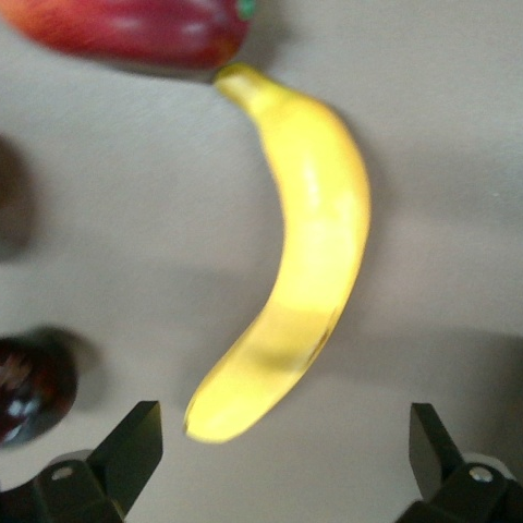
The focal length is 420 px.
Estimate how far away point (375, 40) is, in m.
0.187
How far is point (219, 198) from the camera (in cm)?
21.7
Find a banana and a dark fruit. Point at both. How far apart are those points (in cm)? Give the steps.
Banana: pixel (306, 245), depth ≈ 18.0 cm
Dark fruit: pixel (10, 390), depth ≈ 20.9 cm
Gap across the image ≈ 16.4 cm
Depth gap = 20.9 - 18.0 = 2.9 cm
Distance = sqrt(gap across the image^2 + depth gap^2) = sqrt(16.4^2 + 2.9^2) = 16.7 cm
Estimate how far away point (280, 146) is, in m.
0.178
